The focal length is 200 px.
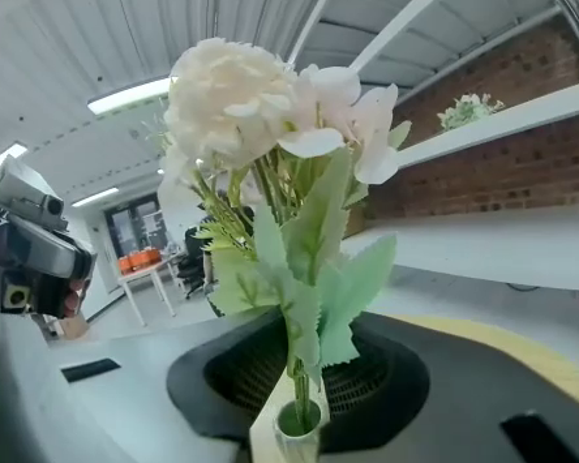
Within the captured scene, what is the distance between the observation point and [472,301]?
78.5 centimetres

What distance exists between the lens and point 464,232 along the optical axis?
734 mm

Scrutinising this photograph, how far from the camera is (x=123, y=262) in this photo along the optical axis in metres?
2.386

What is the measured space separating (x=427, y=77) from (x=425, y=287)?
129.2cm

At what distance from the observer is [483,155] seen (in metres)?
0.728

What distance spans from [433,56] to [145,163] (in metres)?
5.116

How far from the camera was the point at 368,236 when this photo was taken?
1245 millimetres

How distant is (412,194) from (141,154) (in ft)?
15.245

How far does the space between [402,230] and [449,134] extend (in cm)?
79.2

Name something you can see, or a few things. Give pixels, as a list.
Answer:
- green stems [301, 388]
- blooms [264, 116]

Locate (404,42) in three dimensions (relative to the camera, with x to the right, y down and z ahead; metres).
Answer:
(0.431, -0.714, 0.478)

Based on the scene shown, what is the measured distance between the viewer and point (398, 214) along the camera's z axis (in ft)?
4.858

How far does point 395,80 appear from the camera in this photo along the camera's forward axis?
0.793 metres

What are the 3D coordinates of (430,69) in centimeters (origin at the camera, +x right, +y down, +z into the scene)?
(74.8, -85.4, 69.4)

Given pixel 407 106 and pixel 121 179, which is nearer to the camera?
pixel 407 106

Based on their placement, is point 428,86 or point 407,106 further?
point 407,106

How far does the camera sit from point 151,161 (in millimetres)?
3805

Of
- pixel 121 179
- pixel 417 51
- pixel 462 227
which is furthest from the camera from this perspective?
pixel 121 179
